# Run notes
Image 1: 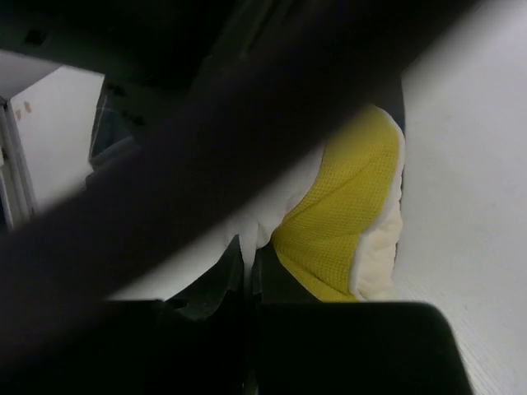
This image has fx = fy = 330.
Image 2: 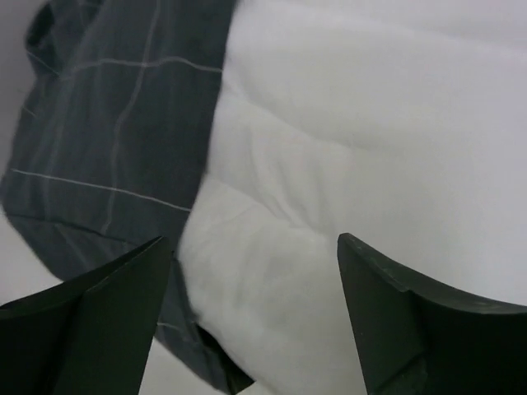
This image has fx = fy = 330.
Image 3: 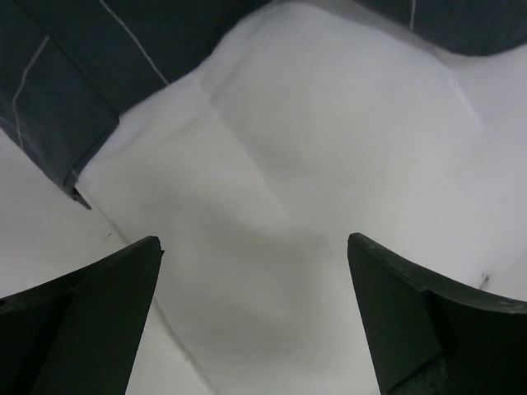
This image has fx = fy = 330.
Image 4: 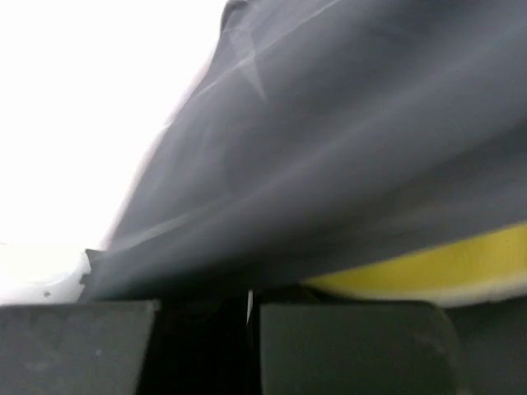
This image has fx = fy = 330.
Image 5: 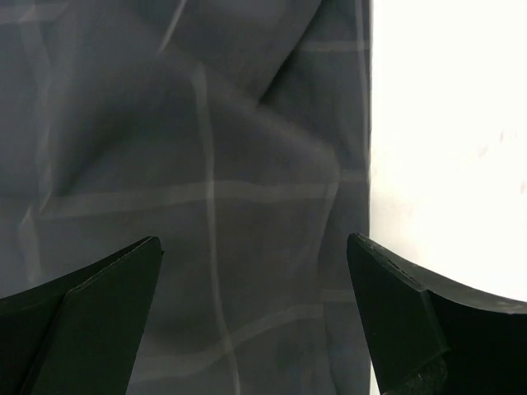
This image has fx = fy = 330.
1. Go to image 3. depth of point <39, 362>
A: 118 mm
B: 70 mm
B: 70 mm
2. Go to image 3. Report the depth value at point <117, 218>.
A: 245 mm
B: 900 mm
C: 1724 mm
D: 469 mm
A: 245 mm
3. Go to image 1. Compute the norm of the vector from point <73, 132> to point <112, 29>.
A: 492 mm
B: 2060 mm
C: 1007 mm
A: 492 mm
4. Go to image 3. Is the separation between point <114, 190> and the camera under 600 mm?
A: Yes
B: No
A: Yes
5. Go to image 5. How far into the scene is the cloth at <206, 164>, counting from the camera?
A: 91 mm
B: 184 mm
B: 184 mm
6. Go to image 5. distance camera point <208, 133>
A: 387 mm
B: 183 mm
B: 183 mm
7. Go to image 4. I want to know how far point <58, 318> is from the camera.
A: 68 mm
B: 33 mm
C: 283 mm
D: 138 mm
B: 33 mm
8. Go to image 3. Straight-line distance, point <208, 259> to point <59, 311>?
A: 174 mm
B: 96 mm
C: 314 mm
A: 174 mm
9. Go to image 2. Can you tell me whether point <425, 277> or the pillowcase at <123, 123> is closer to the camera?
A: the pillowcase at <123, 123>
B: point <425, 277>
B: point <425, 277>
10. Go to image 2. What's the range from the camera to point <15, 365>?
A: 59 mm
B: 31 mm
A: 59 mm
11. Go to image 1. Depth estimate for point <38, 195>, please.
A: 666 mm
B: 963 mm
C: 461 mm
C: 461 mm
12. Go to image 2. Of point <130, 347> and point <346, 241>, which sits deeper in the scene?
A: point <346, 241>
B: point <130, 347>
A: point <346, 241>
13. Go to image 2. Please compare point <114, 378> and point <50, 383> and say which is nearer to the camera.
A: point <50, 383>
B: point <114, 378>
A: point <50, 383>
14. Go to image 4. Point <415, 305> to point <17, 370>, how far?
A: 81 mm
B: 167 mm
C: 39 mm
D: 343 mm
C: 39 mm
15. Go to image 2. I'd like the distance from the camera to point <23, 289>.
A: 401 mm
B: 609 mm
A: 401 mm
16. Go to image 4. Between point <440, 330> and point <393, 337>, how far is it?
5 mm
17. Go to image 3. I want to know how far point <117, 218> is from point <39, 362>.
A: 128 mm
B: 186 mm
B: 186 mm
